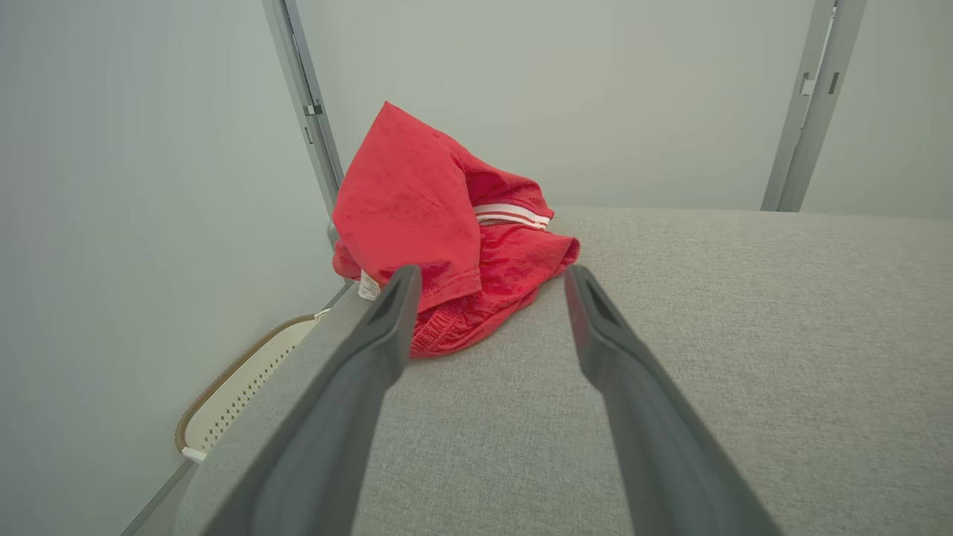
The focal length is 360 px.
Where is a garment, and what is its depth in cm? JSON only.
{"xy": [432, 224], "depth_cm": 30.5}
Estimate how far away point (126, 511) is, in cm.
45.3
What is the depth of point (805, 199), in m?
0.693
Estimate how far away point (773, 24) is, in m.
0.573
